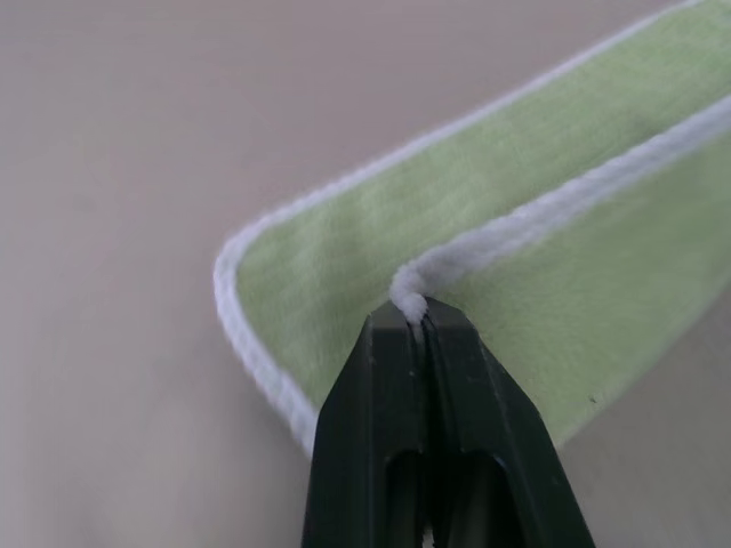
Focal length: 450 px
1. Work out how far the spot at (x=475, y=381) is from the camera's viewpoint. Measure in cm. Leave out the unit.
6.6
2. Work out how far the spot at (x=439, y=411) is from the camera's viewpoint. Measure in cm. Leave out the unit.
6.4
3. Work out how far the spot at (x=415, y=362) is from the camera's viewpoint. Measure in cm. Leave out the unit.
7.1
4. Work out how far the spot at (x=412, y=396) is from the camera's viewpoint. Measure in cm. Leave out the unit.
6.4
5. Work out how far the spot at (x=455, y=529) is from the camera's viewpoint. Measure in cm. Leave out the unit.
6.2
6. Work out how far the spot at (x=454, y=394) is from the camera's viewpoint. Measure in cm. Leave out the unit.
6.3
